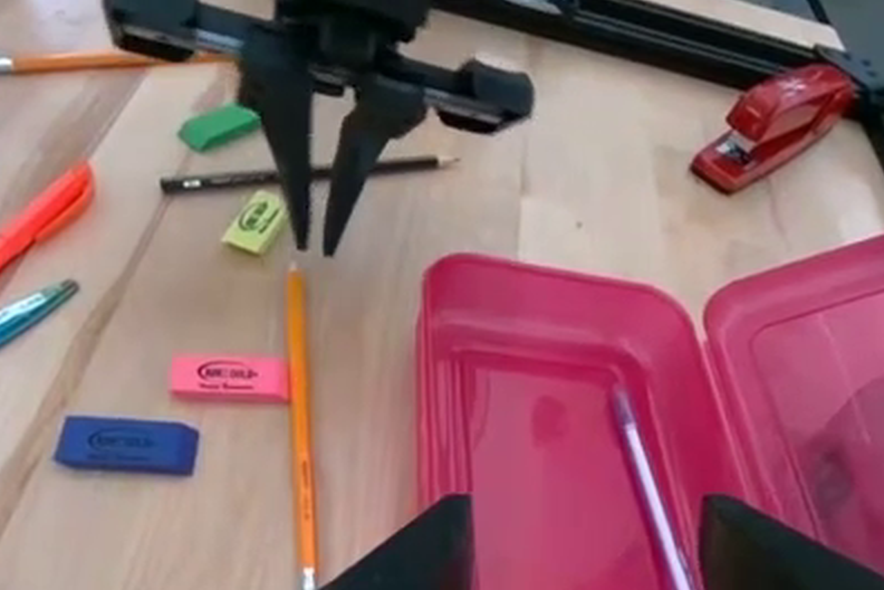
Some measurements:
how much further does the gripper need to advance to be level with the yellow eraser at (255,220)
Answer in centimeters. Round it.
29 cm
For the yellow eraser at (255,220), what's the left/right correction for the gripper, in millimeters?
147 mm to the left
